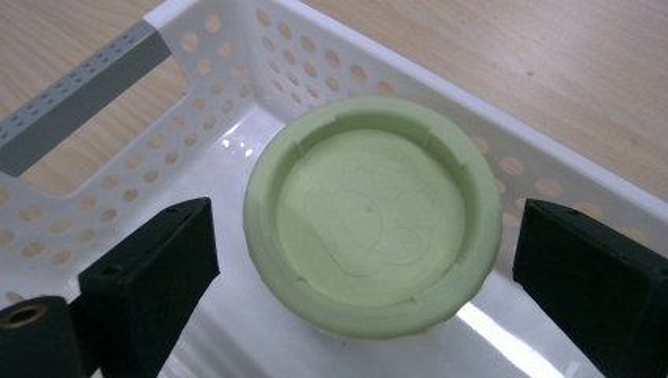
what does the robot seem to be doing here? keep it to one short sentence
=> it seems to be picking up a round green dish from a white basket or placing it there.
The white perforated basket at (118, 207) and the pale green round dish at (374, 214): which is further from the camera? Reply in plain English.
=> When the white perforated basket at (118, 207) and the pale green round dish at (374, 214) are compared by camera distance, the farther is the white perforated basket.
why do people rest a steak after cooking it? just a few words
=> so it keeps its juices
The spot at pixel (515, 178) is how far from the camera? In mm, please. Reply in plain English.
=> In camera coordinates, the spot at pixel (515, 178) has a depth of 126 millimeters.
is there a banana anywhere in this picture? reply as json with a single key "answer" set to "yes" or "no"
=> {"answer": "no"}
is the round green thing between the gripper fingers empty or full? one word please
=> empty
